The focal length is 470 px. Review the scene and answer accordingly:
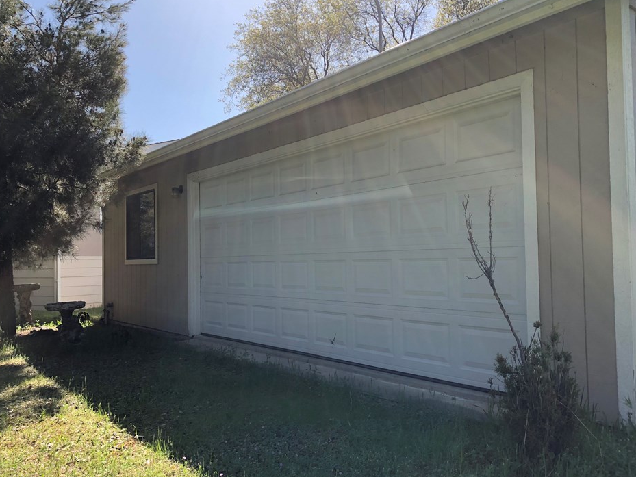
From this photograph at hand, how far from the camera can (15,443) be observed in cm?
352

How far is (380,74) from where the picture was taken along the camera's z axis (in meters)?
4.48

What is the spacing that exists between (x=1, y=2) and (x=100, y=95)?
1579 mm

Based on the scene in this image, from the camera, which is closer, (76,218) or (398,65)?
(398,65)

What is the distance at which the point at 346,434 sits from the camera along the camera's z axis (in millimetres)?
3427

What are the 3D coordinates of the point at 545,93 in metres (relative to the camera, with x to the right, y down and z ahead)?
(1.73, -1.10, 3.57)

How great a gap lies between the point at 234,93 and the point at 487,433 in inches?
753

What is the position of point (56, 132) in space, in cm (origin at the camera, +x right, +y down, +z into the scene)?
(-342, -139, 603)

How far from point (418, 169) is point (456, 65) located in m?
0.96

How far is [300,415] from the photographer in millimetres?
3849

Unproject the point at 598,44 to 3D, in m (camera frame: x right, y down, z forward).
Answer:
(1.97, -1.37, 3.32)

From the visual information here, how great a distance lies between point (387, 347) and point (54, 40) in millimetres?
6116

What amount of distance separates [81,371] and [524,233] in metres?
5.19

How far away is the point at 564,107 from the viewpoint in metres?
3.46

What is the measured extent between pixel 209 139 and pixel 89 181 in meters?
1.80

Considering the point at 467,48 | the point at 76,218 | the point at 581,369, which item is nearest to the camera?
the point at 581,369

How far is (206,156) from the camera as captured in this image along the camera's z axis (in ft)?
23.2

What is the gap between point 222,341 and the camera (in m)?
6.65

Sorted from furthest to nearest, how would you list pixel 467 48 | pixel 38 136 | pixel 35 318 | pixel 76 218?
1. pixel 35 318
2. pixel 76 218
3. pixel 38 136
4. pixel 467 48

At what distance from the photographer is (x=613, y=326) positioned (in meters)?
3.18

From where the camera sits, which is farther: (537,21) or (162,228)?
(162,228)

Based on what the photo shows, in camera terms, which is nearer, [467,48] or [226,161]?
[467,48]

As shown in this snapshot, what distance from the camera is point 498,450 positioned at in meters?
2.89
